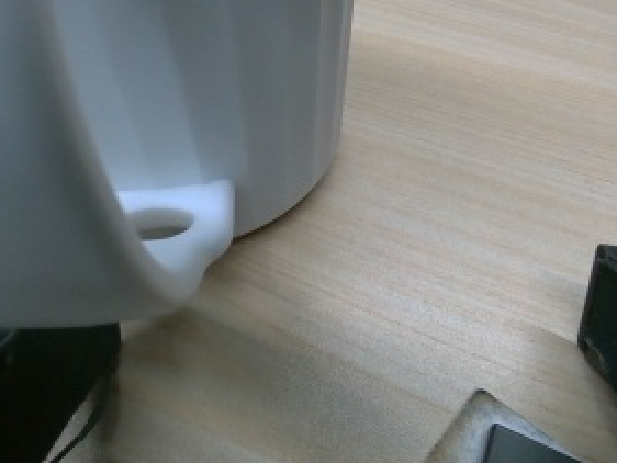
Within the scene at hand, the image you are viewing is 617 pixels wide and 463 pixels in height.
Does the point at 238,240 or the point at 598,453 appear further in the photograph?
the point at 238,240

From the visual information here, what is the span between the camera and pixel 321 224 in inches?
4.64

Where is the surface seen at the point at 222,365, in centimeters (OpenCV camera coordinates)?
(-1.7, 2.7, 9.6)

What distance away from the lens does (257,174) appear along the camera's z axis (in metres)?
0.097

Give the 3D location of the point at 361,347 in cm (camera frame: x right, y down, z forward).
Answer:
(1.1, 2.4, 9.9)

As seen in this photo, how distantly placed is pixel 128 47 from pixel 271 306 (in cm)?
5.9

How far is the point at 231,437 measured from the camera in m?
0.088

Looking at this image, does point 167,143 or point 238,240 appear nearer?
point 167,143

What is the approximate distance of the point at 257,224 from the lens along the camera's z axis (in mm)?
109

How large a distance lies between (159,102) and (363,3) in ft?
0.439

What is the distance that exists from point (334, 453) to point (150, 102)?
0.069m

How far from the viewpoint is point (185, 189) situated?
92mm

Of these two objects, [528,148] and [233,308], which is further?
[528,148]

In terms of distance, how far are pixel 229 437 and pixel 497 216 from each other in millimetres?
81

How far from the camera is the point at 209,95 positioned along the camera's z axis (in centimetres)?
7.8

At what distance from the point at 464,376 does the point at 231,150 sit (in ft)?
0.208

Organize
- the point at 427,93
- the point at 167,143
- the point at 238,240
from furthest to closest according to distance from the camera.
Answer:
the point at 427,93 > the point at 238,240 > the point at 167,143

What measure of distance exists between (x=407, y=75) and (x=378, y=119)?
0.082 ft

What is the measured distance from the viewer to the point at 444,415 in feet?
0.297

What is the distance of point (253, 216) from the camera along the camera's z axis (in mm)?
106

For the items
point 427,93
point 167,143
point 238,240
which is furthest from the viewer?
point 427,93

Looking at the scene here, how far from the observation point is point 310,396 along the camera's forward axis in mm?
93

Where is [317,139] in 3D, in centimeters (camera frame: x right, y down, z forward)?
(0.2, -2.0, 10.3)
